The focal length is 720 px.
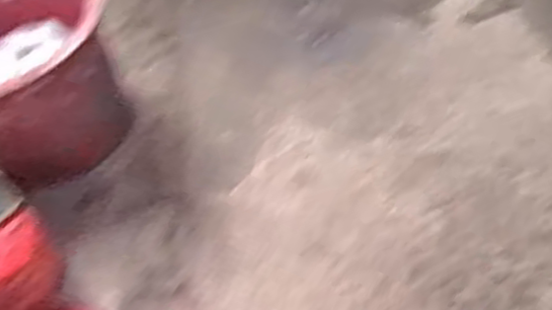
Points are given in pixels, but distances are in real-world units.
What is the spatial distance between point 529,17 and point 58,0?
2.610 feet

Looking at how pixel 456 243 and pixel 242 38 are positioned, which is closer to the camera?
pixel 456 243

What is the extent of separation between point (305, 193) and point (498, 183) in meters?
0.294

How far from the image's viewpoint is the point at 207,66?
4.401ft

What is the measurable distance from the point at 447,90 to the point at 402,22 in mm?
229

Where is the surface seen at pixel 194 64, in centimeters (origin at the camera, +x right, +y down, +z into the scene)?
(-14.2, -16.5, 134.6)

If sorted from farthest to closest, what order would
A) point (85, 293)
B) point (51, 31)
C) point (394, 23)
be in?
point (394, 23)
point (51, 31)
point (85, 293)

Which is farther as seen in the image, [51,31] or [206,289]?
[51,31]

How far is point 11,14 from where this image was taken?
3.640 ft

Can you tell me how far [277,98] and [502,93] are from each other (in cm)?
38.9

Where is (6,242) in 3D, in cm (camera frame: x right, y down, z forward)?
(-29.4, 9.5, 89.8)

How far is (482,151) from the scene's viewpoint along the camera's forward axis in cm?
110.4

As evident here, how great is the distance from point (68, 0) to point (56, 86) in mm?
233

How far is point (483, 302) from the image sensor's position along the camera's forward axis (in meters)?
0.931

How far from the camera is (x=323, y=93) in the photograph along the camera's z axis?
1265 millimetres

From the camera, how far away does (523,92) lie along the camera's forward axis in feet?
3.822

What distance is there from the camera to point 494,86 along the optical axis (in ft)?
3.906

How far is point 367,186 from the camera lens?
110.2cm

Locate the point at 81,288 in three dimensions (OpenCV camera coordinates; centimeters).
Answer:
(-23.7, 16.6, 99.6)

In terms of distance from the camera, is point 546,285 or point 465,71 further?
point 465,71

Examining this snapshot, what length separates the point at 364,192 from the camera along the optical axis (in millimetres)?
1094

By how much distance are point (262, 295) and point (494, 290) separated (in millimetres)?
311

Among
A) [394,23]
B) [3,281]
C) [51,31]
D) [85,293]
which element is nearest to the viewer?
[3,281]
